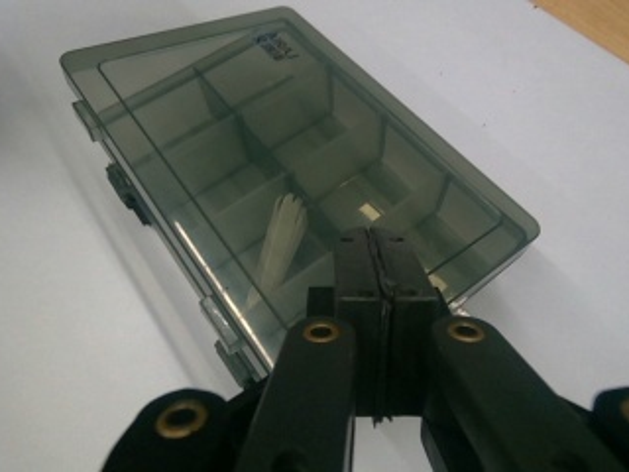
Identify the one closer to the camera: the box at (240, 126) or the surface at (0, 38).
The box at (240, 126).
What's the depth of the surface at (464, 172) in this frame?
20.1 cm.
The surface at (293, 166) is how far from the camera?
21.4 cm.
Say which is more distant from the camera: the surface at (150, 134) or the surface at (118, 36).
The surface at (118, 36).
